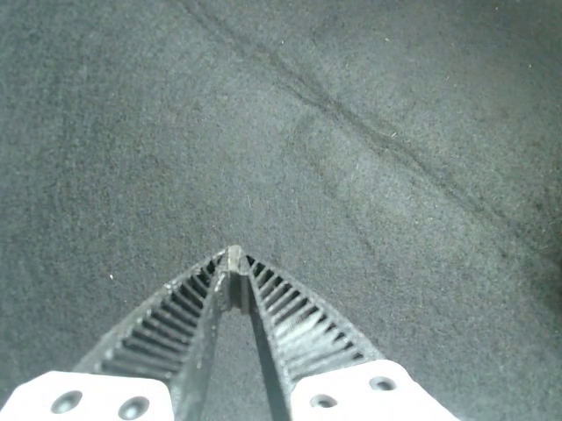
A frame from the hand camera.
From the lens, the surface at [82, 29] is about 7.2 in away.
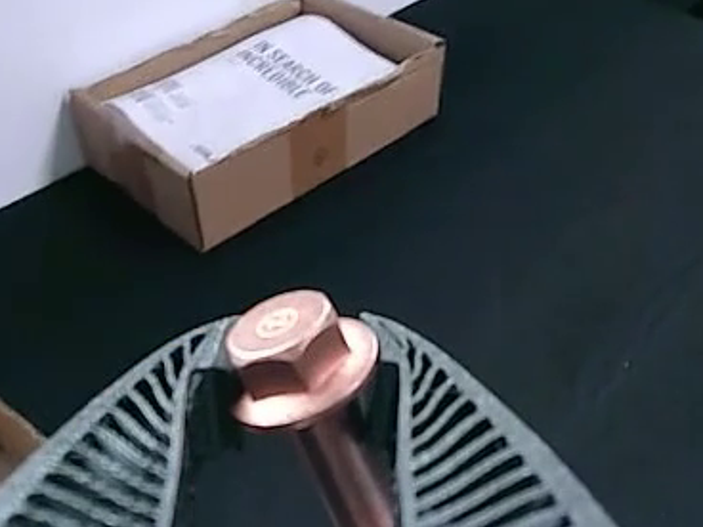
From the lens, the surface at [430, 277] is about 17.1 in away.
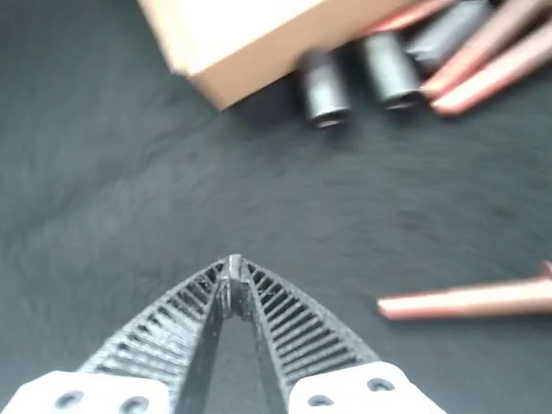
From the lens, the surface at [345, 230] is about 7.2 in away.
